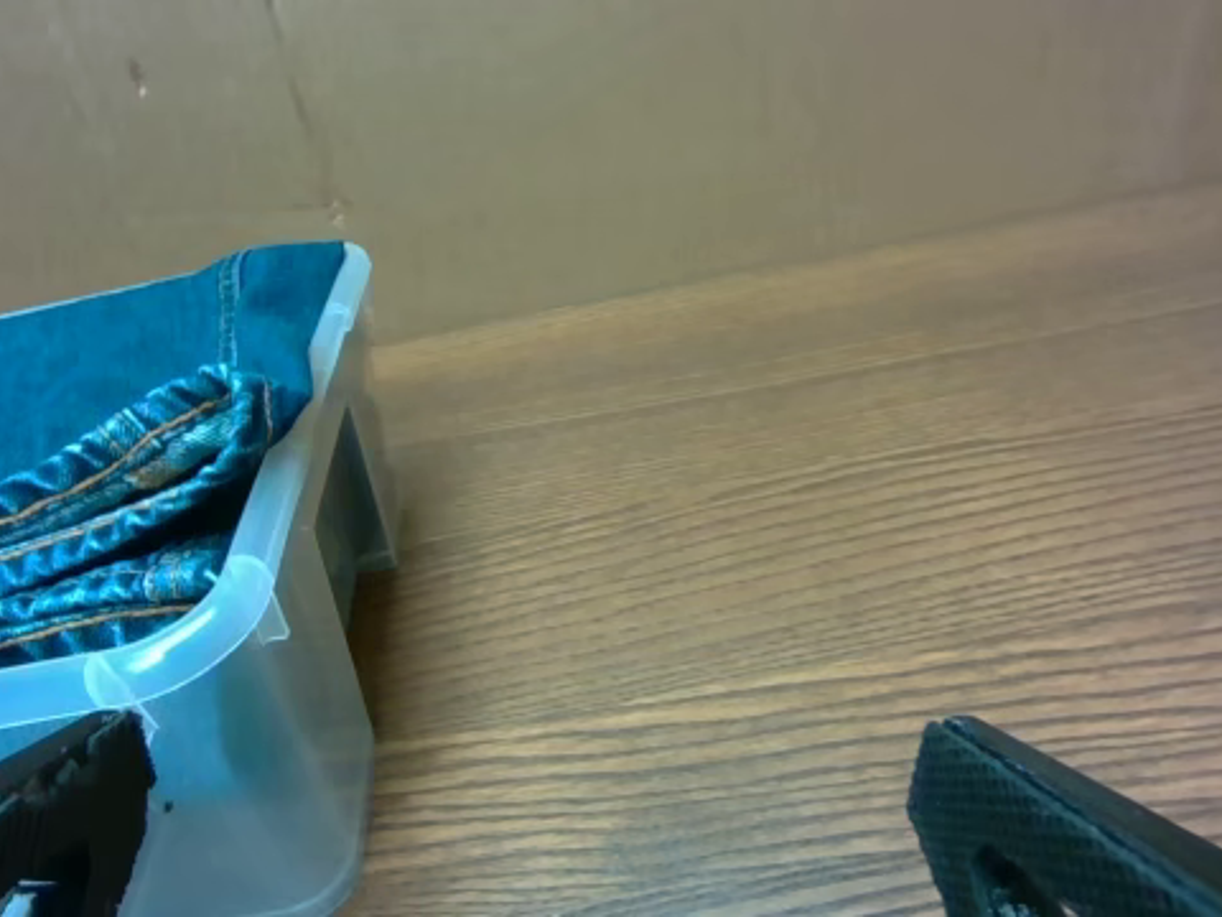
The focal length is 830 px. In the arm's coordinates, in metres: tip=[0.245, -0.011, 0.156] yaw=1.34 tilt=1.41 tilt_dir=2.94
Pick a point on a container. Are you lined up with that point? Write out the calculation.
Container: pixel (240, 689)
Spot straight below the gripper: below the image
Error right in the image ≈ -0.084 m
Error up in the image ≈ 0.076 m
Image right, in the arm's axes = (cos(yaw), sin(yaw)) = (cos(1.34), sin(1.34)) = (0.229, 0.973)
Image up, in the arm's axes = (-sin(yaw), cos(yaw)) = (-0.973, 0.229)
Move = error right × image right + error up × image up = -0.084 × (0.229, 0.973) + 0.076 × (-0.973, 0.229) = (-0.093, -0.064) m
Goal = tip + move = (0.245, -0.011) + (-0.093, -0.064) = (0.152, -0.075) m
Length of the move = √((-0.093)² + (-0.064)²) = 0.113 m
Lined up (within 0.02 m)? 0.113 ≥ 0.02, so no
